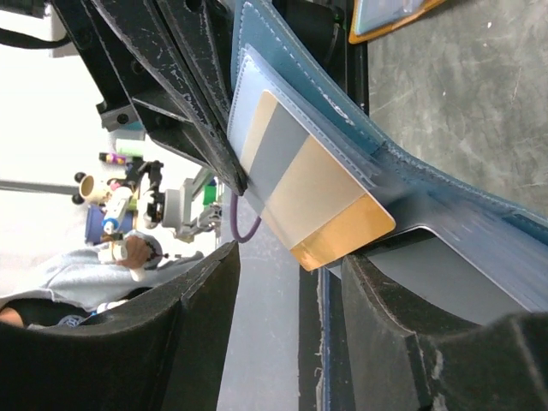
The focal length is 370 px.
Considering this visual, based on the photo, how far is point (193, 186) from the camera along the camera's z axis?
101.5cm

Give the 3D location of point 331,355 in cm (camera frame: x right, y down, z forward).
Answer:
(5.1, 13.2, 32.4)

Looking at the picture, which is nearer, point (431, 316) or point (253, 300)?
point (431, 316)

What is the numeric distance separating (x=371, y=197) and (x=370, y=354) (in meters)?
0.046

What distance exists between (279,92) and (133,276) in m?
1.115

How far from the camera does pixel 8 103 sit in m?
2.468

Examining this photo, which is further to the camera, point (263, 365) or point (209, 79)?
point (263, 365)

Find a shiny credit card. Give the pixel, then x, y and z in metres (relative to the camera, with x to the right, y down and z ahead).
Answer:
[311,189], at (0.013, -0.005, 0.126)

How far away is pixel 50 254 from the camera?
8.203 feet

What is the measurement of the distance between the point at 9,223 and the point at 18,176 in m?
0.296

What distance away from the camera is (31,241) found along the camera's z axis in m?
2.478

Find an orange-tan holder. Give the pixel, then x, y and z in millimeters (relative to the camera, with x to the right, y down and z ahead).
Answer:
[400, 26], at (98, -139, 280)

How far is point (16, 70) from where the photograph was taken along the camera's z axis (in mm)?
2484

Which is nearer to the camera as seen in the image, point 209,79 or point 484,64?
point 209,79

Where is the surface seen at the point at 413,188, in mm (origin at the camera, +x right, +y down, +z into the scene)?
(41, -5, 108)

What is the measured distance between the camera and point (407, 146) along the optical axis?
260 mm

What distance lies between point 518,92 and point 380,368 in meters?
0.179

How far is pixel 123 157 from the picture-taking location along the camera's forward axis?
2.633 metres

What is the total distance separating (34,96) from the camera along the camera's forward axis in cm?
250.8
